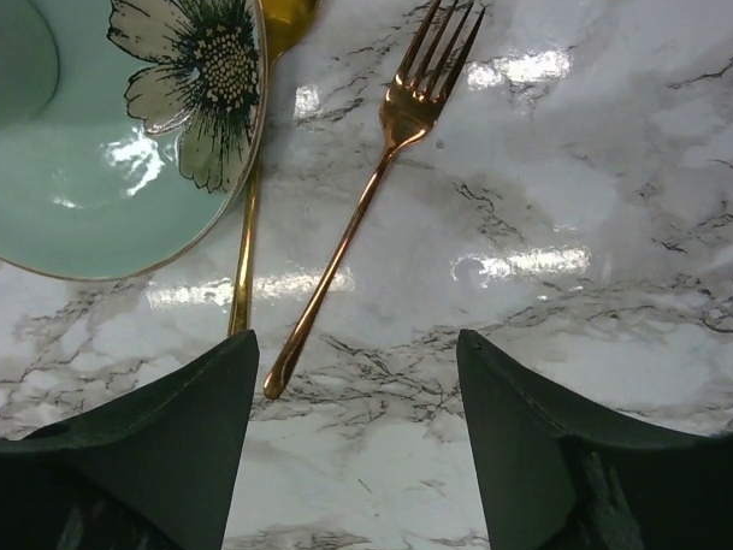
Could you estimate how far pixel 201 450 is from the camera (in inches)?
3.99

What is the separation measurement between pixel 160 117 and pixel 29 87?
0.049 meters

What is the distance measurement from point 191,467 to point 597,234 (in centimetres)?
18.8

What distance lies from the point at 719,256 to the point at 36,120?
0.311m

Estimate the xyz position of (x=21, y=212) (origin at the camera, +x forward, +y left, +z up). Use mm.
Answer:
(228, 166, 30)

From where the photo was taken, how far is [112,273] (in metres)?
0.223

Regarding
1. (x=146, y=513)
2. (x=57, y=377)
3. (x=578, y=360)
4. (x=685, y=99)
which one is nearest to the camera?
(x=146, y=513)

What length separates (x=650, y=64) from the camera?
0.593 feet

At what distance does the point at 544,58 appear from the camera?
0.607 ft

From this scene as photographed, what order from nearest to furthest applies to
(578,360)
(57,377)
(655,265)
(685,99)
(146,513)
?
(146,513), (685,99), (655,265), (578,360), (57,377)

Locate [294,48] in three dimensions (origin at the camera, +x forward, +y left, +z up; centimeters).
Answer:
(19.7, 3.0, 9.4)

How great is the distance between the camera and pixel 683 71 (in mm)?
180

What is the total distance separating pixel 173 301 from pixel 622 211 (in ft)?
0.735

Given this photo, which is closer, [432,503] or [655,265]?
[655,265]

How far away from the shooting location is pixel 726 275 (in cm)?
20.8

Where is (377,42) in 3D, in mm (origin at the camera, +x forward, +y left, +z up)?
(191, -4, 94)

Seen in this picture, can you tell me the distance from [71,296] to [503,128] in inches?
9.45

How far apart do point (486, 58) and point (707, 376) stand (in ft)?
0.615

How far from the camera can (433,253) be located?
8.78 inches

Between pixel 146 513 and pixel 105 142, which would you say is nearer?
pixel 146 513

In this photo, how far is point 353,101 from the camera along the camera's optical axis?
202 millimetres

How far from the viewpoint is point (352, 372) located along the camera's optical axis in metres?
0.256

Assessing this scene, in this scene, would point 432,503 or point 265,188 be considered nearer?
point 265,188
